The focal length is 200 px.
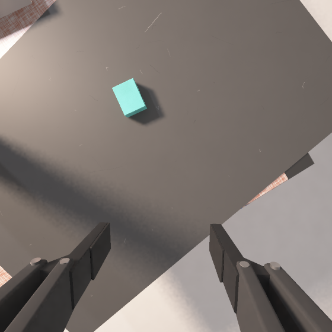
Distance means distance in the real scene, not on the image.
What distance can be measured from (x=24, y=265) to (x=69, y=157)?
19.4 centimetres

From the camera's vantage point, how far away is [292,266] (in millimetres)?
970

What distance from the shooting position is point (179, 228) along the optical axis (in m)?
0.32

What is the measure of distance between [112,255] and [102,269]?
32mm

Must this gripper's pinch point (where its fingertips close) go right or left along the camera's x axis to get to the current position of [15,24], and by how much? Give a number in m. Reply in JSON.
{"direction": "left", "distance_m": 0.211}

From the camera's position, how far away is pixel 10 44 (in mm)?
288

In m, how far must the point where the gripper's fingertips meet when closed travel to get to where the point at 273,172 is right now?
0.23

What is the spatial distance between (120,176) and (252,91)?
235mm

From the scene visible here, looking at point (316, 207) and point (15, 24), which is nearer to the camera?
point (15, 24)

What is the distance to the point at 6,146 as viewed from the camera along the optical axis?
303 millimetres

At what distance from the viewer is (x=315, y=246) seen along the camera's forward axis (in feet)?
3.14

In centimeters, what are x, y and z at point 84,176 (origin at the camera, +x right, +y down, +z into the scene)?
(-12.6, 1.7, 30.7)

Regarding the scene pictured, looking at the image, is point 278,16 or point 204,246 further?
point 204,246

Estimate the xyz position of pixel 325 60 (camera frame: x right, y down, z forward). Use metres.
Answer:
(0.230, -0.152, 0.285)

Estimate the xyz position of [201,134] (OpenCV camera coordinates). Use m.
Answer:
(0.053, -0.047, 0.298)

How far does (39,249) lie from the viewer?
321mm

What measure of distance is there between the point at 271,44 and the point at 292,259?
1.04 metres

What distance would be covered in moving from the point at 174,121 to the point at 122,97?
81 mm

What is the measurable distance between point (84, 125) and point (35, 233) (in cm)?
19.1

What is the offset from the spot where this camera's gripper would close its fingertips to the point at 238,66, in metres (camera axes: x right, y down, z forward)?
(0.109, -0.199, 0.132)

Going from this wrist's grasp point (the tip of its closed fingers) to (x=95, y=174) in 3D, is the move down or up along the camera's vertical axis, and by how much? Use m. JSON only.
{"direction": "up", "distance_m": 0.042}

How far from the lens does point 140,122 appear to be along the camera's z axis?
11.70 inches

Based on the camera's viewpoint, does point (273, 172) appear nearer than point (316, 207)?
Yes

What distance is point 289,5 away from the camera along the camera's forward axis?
0.912 ft

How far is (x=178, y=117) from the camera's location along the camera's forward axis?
29.6 centimetres
